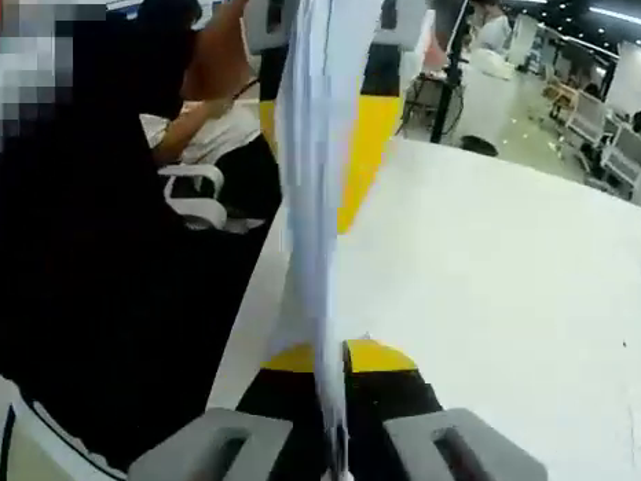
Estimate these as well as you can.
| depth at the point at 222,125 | 98.0 centimeters. |
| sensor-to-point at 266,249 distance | 37.7 centimeters. |
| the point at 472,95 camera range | 155.3 centimeters. |
